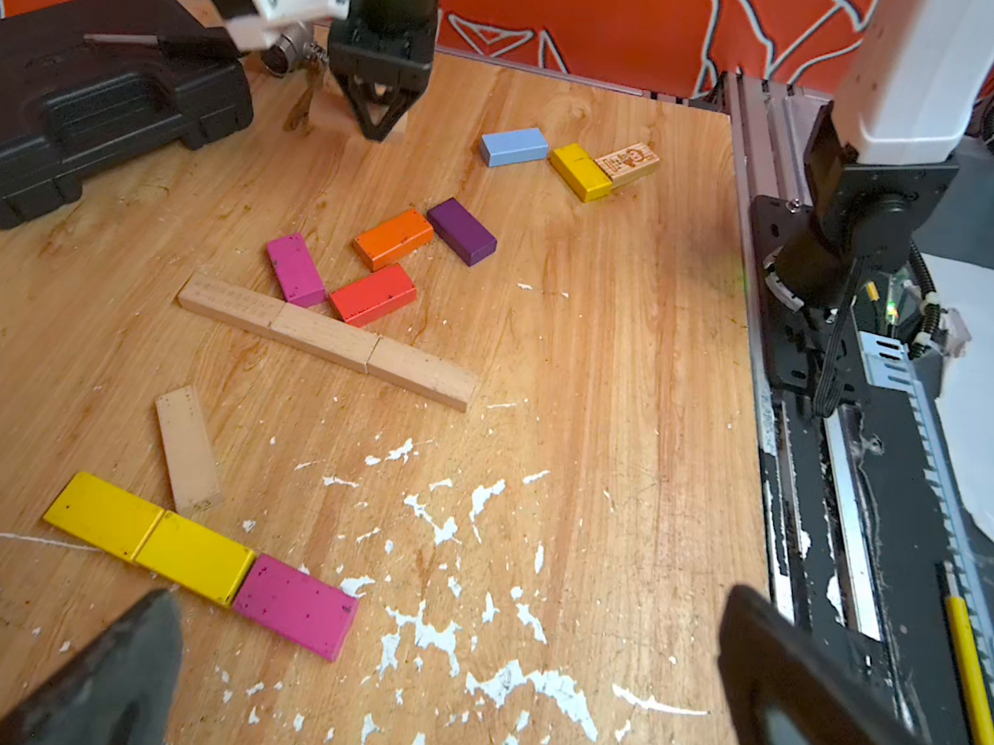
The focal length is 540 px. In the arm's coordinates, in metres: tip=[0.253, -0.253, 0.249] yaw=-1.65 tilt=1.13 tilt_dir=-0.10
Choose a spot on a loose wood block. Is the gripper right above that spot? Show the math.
Loose wood block: at (186, 446)
Going straight down, the gripper lands at: (432, 709)
Error right in the image ≈ -0.154 m
Error up in the image ≈ 0.123 m
Image right, in the arm's axes = (cos(yaw), sin(yaw)) = (cos(-1.65), sin(-1.65)) = (-0.079, -0.997)
Image up, in the arm's axes = (-sin(yaw), cos(yaw)) = (0.997, -0.079)
Move = error right * image right + error up * image up = -0.154 * (-0.079, -0.997) + 0.123 * (0.997, -0.079) = (0.135, 0.144) m
Target = tip + move = (0.253, -0.253) + (0.135, 0.144) = (0.388, -0.109) m
Length of the move = sqrt(0.135^2 + 0.144^2) = 0.197 m
Lined up (within 0.02 m)? 0.197 >= 0.02, so no
